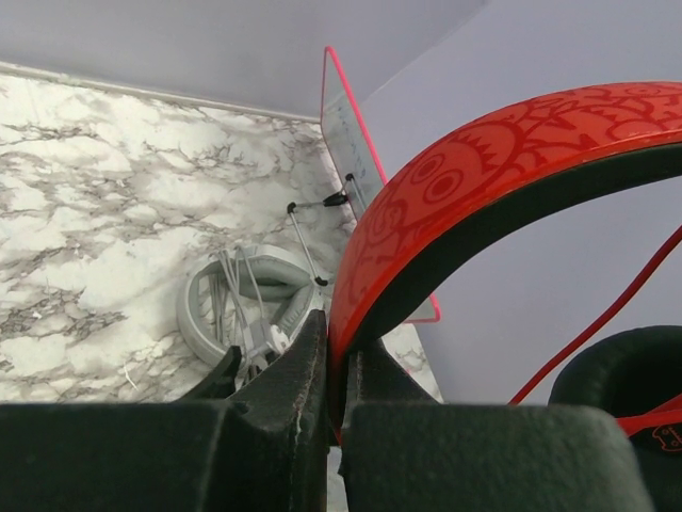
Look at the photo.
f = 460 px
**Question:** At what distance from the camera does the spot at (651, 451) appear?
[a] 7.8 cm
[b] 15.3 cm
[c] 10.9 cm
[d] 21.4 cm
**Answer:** b

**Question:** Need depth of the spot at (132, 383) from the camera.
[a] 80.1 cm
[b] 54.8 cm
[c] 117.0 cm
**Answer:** b

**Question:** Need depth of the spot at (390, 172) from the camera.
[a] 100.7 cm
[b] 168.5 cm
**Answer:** a

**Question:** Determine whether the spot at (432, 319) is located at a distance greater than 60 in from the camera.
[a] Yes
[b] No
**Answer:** b

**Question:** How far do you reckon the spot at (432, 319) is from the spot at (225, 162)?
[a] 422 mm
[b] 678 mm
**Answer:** a

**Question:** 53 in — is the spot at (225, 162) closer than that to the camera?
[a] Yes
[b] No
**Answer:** a

